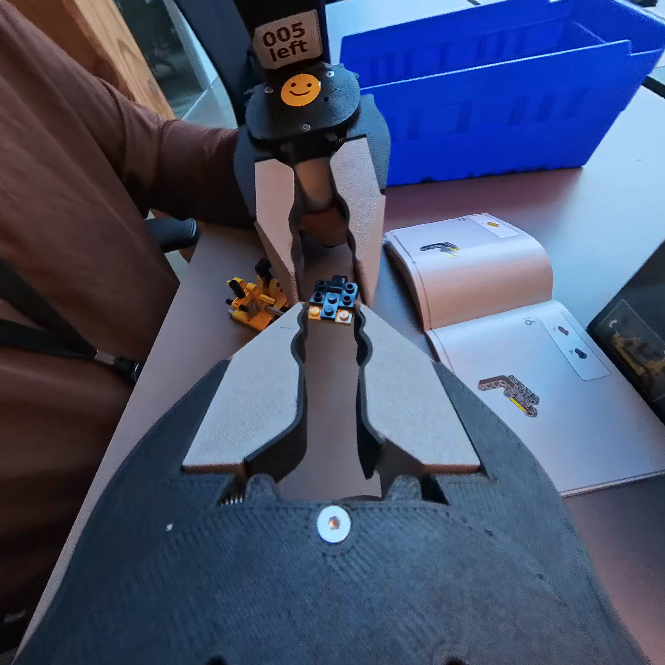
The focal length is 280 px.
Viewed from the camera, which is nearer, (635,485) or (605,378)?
(635,485)

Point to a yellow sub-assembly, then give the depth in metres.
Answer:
[257,300], 0.236 metres

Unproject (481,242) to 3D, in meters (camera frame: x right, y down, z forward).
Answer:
(0.119, -0.072, 0.224)

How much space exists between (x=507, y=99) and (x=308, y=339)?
0.281 meters

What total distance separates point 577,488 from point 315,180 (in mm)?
241

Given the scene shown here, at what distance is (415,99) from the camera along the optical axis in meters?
0.259

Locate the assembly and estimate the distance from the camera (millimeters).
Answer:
[333,296], 149 millimeters

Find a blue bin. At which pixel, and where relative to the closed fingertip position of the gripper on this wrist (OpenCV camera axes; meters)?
(504, 108), offset (0.159, -0.194, 0.106)

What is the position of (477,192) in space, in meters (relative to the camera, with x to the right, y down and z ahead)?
(0.159, -0.155, 0.307)

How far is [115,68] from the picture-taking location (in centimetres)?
65.9

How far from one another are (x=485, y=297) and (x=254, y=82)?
4.190 ft

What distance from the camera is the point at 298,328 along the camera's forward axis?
0.112m

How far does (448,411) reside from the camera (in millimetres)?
77

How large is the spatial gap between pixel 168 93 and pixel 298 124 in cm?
502.0

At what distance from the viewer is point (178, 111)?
10.826 feet

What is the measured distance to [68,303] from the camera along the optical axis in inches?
8.57

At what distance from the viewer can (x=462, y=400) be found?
0.263ft

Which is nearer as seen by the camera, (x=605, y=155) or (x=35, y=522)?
(x=35, y=522)

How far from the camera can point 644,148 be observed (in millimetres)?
299

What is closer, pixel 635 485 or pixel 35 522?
pixel 635 485
